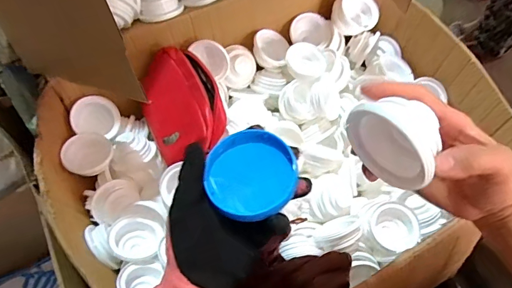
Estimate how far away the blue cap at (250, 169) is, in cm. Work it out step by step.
Edge pixels: (203, 175), (298, 175)
Physical span ≈ 8.2 cm
Span in the image = 298 - 203 = 95 px
Focal length ≈ 380 px
Distance from the camera = focal length * physical span / span in the image = 380 * 8.2 / 95 = 32.8 cm
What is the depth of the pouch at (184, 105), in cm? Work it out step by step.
Edge pixels: (165, 47), (206, 151)
Physical span ≈ 18.1 cm
Span in the image = sqrt((206 - 165)^2 + (151 - 47)^2) = 112 px
Distance from the camera = focal length * physical span / span in the image = 380 * 18.1 / 112 = 61.4 cm
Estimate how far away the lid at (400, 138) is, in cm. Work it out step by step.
Edge pixels: (350, 143), (442, 143)
Physical span ≈ 6.8 cm
Span in the image = 442 - 350 = 92 px
Distance from the camera = focal length * physical span / span in the image = 380 * 6.8 / 92 = 28.1 cm
